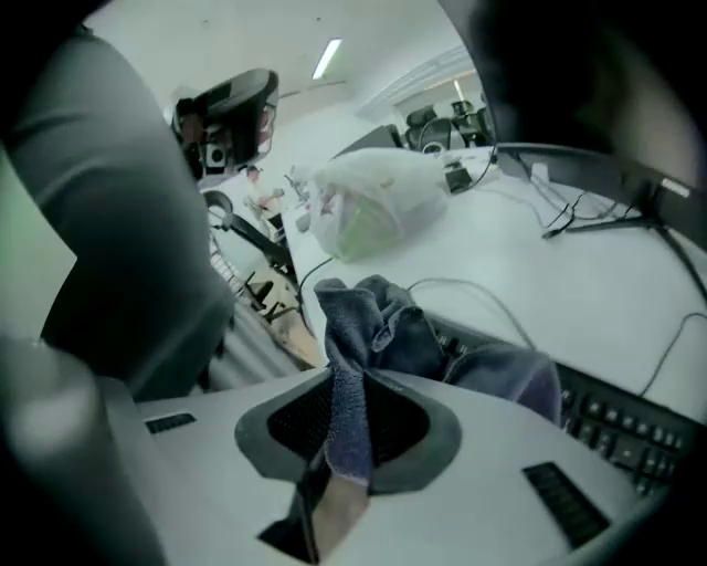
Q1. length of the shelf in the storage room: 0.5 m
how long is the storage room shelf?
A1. the storage room shelf is 0.5 m long.

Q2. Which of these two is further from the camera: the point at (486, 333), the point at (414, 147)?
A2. The point at (414, 147).

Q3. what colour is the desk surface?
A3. the desk is white.

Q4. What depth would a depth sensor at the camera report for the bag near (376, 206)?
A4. About 26.6 centimetres.

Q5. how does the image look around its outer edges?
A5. dark and blurry

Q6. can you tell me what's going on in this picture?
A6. a wrist or gripper camera looks over a white office desk with a dark grey cloth at the gripper, a keyboard, a plastic bag and some cables.

